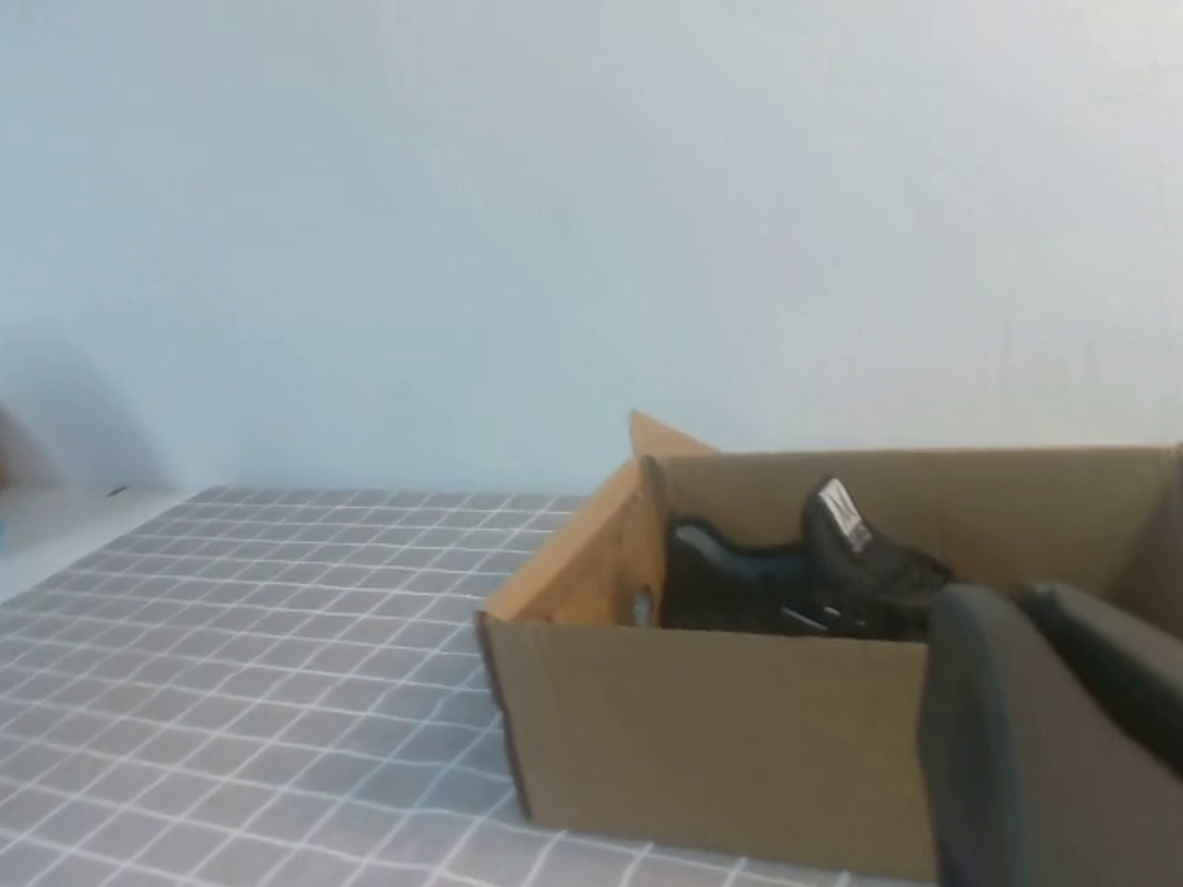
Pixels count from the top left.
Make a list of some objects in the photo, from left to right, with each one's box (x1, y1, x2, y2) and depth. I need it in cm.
- brown cardboard box: [479, 414, 1183, 880]; 49.1 cm
- black plastic object: [660, 519, 826, 634]; 65.9 cm
- black plastic object: [802, 477, 954, 639]; 59.0 cm

